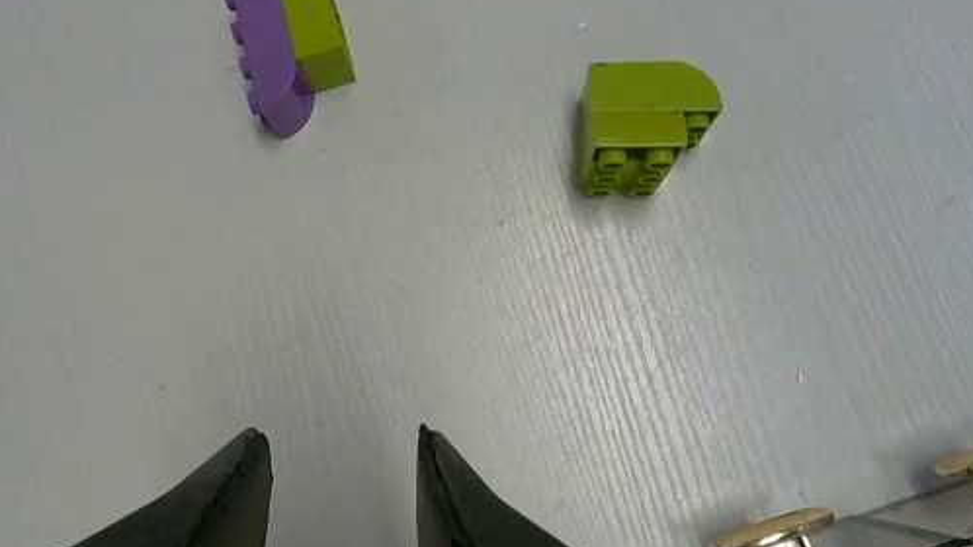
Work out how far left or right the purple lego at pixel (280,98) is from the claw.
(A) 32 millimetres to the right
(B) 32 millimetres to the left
B
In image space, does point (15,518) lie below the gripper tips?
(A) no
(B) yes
B
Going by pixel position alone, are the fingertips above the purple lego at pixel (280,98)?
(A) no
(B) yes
A
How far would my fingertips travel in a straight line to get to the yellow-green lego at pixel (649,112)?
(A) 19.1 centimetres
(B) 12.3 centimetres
A
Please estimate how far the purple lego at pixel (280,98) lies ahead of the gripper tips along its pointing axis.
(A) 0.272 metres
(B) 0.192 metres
B
